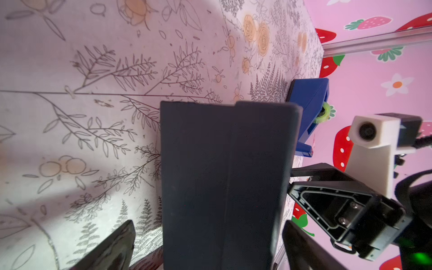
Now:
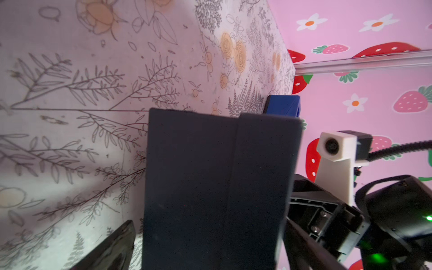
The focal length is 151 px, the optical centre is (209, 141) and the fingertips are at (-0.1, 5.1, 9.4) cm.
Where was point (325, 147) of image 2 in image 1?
[359, 133]
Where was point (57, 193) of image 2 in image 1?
[107, 165]
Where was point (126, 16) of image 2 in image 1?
[156, 6]
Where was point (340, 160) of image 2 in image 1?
[378, 147]
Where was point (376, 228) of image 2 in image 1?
[421, 225]
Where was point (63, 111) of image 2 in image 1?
[109, 96]
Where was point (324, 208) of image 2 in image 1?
[355, 199]
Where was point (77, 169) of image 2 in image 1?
[121, 146]
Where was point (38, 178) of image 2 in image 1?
[94, 152]
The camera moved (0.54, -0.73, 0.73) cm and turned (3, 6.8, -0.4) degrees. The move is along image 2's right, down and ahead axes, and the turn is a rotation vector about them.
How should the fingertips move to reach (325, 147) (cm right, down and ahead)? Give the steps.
In image 1: (359, 133)
Lens distortion: small
Corrected for the turn = (359, 133) rotated by (-3, -6.8, 0.4) degrees = (327, 142)
Shift in y = 142 - 147 = -5 px, too small to triangulate
Depth ≈ 20.0 cm
Right of the camera = (x - centre x) × depth / focal length = (325 - 209) × 20.0 / 151 = 15.4 cm
Down from the camera = (y - centre y) × depth / focal length = (147 - 141) × 20.0 / 151 = 0.8 cm
Offset = (right, down, depth) - fingertips = (15.4, 0.8, 20.0) - (-0.1, 5.1, 9.4) = (15.5, -4.3, 10.6) cm
If I closed now, would that point be between the fingertips? no
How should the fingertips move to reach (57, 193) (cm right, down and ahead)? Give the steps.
In image 1: (107, 165)
Lens distortion: small
Corrected for the turn = (107, 165) rotated by (-3, -6.8, 0.4) degrees = (77, 175)
Shift in x = 77 - 57 = 20 px
Pixels from centre = 77 - 209 = -132 px
Depth = (focal length × move right - pixels from centre × move ahead) / shift = (151 × 0.54 - (-132) × 0.73) / 20 = (81.54 - (-96.36)) / 20 = 177.9 / 20 = 8.9 cm
Right of the camera ≈ -9.0 cm
Down from the camera ≈ 2.8 cm
Offset = (right, down, depth) - fingertips = (-9.0, 2.8, 8.9) - (-0.1, 5.1, 9.4) = (-8.9, -2.3, -0.5) cm
If I closed now, would that point be between the fingertips? no
